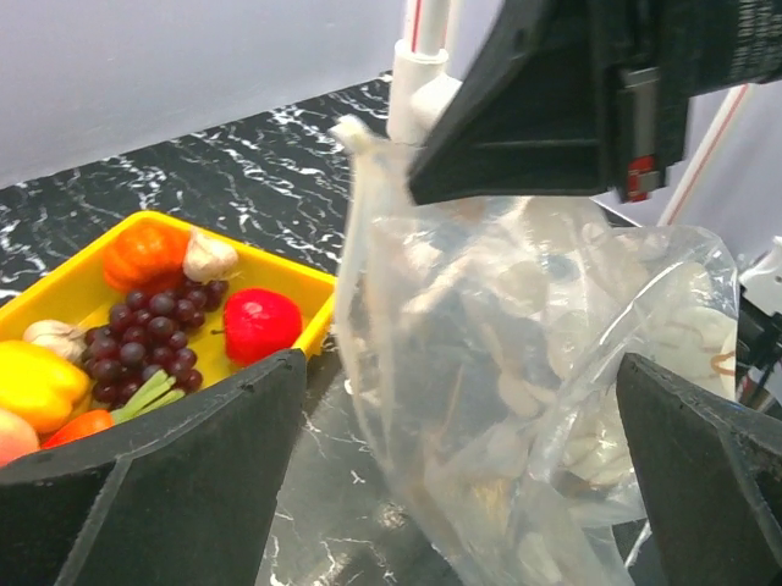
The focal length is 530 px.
Query: Checking: how far is the yellow pepper at (17, 379) from my camera right now?
Result: 0.398 metres
Query: How far must the jaws travel forward to reach the level of the bag at (504, 296)?
Result: 0.056 metres
Query: right of the claw: the yellow pepper at (17, 379)? (yes/no)
Result: No
